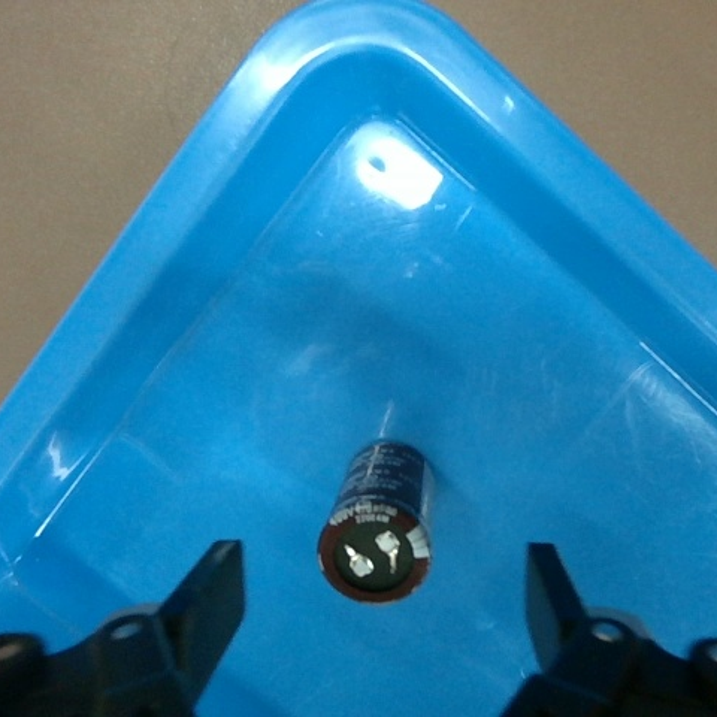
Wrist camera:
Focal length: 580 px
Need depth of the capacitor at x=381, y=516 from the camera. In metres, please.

roughly 0.151 metres

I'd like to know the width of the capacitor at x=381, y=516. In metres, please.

roughly 0.026 metres

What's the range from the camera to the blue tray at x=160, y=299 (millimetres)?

roughly 171 millimetres

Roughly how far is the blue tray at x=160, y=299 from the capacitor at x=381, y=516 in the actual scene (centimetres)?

roughly 9.1 centimetres

